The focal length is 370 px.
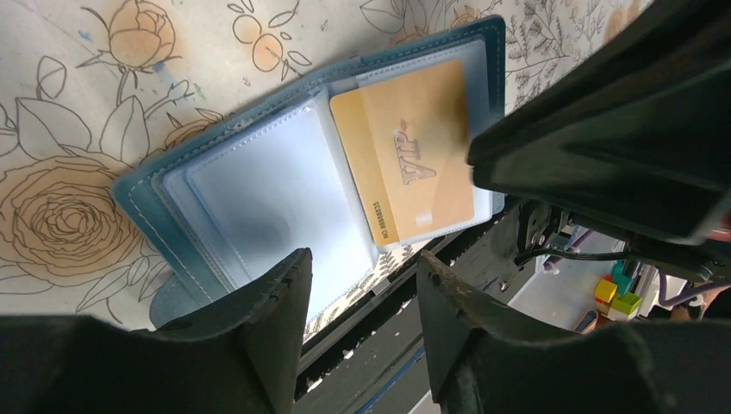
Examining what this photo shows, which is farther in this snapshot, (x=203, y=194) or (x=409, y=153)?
(x=409, y=153)

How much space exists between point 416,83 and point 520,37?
0.129 metres

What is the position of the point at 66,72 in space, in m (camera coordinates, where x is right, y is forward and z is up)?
(-0.079, 0.096, 0.036)

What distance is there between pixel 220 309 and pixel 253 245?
59 millimetres

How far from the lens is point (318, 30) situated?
0.458 ft

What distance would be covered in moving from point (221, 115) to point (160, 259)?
0.055m

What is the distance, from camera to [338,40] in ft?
0.483

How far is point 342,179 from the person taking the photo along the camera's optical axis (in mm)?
161

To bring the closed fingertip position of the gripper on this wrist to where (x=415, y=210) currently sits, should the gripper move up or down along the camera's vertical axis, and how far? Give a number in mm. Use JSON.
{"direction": "up", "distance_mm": 19}

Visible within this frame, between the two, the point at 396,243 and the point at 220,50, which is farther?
the point at 396,243

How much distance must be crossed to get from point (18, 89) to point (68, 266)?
0.169ft

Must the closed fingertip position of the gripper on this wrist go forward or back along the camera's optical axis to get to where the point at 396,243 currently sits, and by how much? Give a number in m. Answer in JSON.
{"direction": "forward", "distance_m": 0.050}

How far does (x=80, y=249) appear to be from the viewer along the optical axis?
0.112 m

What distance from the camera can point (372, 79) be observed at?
14.3 cm

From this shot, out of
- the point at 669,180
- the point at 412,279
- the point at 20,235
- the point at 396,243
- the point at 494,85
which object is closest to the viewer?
the point at 20,235

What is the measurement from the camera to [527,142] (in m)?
0.131

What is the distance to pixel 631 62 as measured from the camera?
129mm

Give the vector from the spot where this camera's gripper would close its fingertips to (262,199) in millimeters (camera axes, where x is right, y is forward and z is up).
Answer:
(-37, -12, 23)

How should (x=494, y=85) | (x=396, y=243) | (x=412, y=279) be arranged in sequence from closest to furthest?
(x=494, y=85)
(x=396, y=243)
(x=412, y=279)

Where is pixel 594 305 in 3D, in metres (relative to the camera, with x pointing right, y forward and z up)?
(0.436, 0.706, -0.182)

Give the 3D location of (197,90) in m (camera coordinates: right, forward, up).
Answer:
(-0.055, 0.119, 0.039)

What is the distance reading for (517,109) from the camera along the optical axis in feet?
0.482

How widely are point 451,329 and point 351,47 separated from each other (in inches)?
4.64

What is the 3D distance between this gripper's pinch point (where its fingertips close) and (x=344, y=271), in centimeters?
3.6

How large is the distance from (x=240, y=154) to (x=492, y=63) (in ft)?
0.344

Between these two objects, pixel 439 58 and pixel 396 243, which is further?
pixel 396 243

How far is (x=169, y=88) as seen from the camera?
11.3 centimetres
